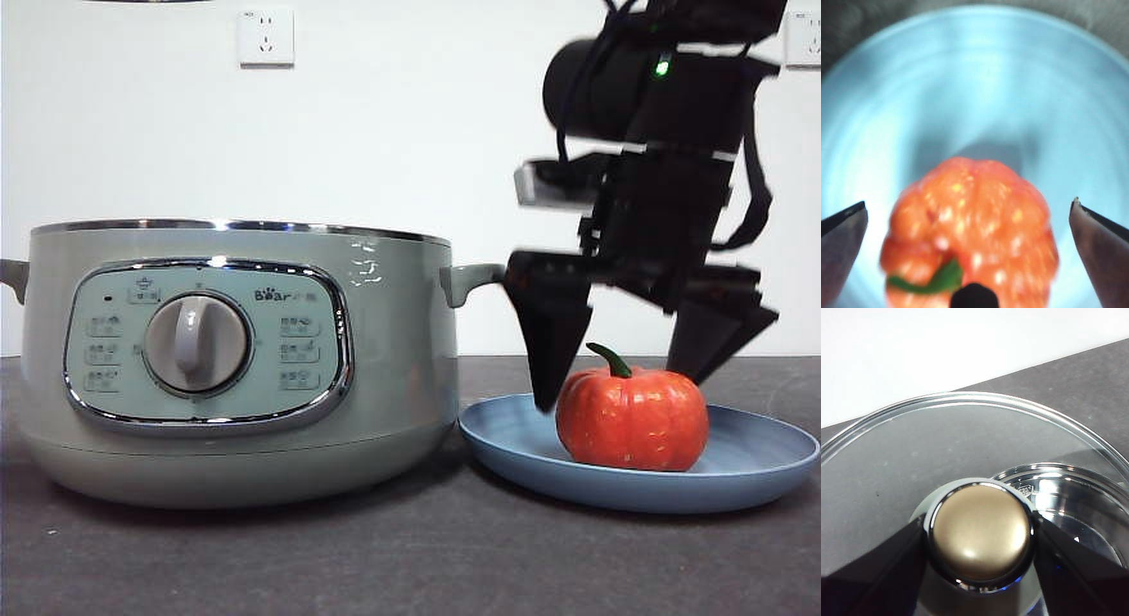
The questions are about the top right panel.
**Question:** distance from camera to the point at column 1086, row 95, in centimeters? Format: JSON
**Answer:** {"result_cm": 15.5}

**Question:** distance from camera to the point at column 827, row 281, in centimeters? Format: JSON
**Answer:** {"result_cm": 9.3}

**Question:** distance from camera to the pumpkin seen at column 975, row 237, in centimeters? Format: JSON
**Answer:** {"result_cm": 11.1}

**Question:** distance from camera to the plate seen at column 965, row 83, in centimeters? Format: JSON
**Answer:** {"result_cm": 16.0}

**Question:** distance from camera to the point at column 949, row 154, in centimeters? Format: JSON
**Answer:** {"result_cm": 16.5}

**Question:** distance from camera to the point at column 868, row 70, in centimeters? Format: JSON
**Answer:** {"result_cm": 14.2}

